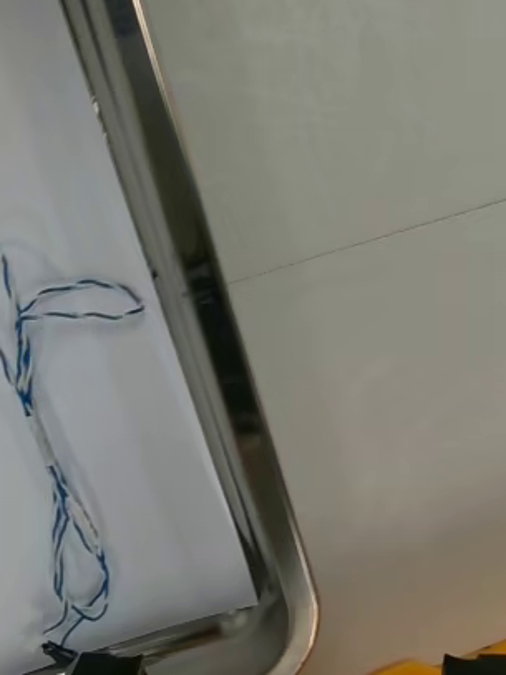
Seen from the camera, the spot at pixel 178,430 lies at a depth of 0.24 m.
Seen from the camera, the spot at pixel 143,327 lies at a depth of 0.24 m.
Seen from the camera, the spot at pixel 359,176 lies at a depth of 0.23 m.
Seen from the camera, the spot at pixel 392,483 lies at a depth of 0.26 m.
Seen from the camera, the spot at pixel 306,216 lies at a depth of 0.24 m.
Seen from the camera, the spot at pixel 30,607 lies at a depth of 0.25 m.
